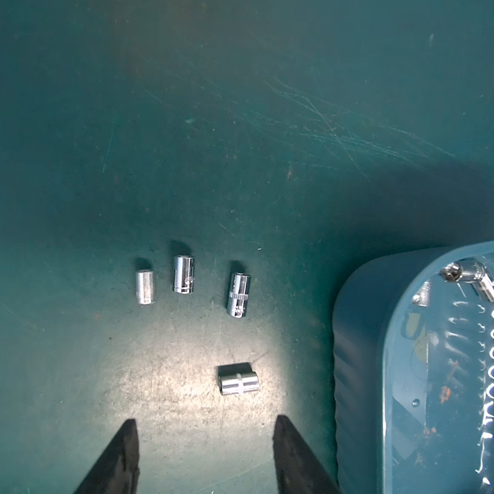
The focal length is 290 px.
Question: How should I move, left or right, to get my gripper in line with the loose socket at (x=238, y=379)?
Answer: right

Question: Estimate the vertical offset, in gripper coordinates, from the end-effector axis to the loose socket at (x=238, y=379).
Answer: 6.9 cm down

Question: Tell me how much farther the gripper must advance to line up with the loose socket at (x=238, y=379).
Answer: 6.8 cm

